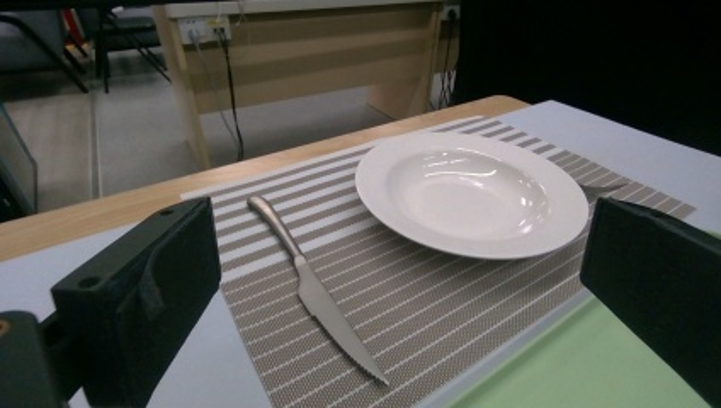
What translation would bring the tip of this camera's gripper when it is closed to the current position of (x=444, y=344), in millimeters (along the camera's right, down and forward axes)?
(47, 93, 138)

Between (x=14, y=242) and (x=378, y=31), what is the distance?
5.421 feet

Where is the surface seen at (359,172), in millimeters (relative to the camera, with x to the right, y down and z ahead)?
(-1, -31, 361)

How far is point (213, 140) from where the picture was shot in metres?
2.081

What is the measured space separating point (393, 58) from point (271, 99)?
2.170 ft

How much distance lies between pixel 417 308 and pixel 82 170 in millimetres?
2038

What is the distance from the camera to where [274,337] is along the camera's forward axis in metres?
0.251

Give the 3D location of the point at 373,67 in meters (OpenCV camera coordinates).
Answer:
(0.063, -0.667, 1.792)

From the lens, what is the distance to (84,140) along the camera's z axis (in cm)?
202.7

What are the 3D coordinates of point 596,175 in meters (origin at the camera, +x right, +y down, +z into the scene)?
(0.282, -0.034, 0.438)

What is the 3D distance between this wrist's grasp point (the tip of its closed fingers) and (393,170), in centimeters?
27.8

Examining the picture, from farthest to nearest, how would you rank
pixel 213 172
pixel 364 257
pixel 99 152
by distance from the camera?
pixel 99 152
pixel 213 172
pixel 364 257

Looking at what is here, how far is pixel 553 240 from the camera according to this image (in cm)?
28.9

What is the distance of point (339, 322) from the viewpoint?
0.847 ft

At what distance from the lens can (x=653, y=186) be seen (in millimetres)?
422

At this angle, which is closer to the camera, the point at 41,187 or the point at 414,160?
the point at 414,160

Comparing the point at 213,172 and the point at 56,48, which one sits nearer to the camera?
the point at 213,172

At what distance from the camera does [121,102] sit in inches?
97.97

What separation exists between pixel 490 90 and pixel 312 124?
3.703 ft

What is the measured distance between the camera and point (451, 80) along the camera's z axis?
204.6 cm

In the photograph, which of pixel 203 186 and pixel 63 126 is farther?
pixel 63 126

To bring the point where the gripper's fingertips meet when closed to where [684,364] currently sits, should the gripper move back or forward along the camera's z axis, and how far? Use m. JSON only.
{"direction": "back", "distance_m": 0.040}

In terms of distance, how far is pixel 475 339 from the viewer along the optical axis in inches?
9.97

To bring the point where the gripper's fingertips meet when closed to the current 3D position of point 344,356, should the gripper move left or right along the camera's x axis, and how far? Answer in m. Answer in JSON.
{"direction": "left", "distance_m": 0.020}

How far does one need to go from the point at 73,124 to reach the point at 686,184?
2.760 metres

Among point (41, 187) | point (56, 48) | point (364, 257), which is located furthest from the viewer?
point (56, 48)

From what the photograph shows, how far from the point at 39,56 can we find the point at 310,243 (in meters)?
3.130
